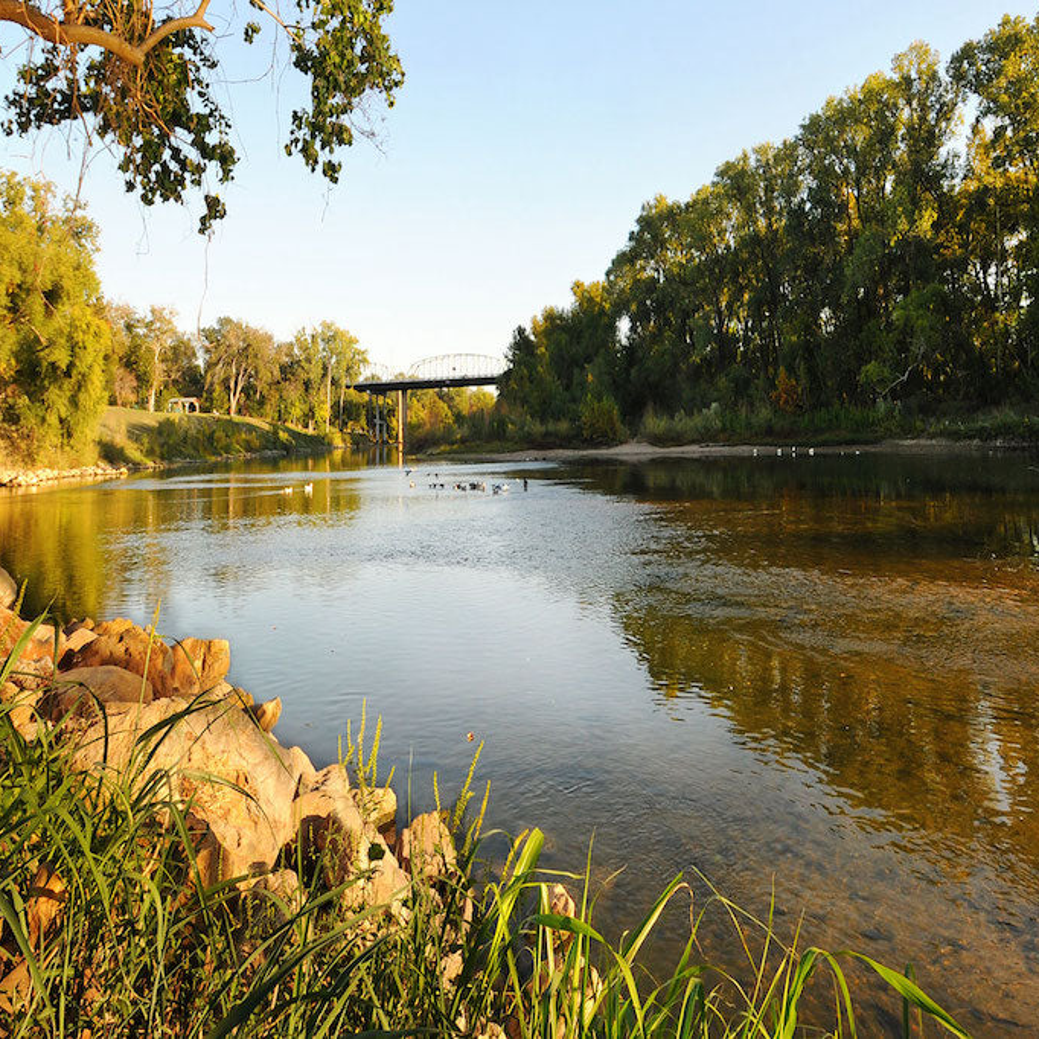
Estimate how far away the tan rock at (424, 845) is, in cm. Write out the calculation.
Edge pixels: (427, 812), (427, 880)
Actual size: about 29.8 cm
Size in pixels = 880 - 812 = 68 px
Focal length: about 880 px
Depth = focal length * actual size / size in pixels = 880 * 29.8 / 68 = 385.6 cm
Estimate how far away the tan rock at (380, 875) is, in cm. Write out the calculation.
Edge pixels: (344, 891), (409, 891)
Actual size: about 26.7 cm
Size in pixels = 409 - 344 = 65 px
Depth = focal length * actual size / size in pixels = 880 * 26.7 / 65 = 361.5 cm
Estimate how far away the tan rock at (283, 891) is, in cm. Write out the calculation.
Edge pixels: (260, 878), (298, 911)
Actual size: about 19.1 cm
Size in pixels = sqrt((298 - 260)^2 + (911 - 878)^2) = 50 px
Depth = focal length * actual size / size in pixels = 880 * 19.1 / 50 = 336.2 cm
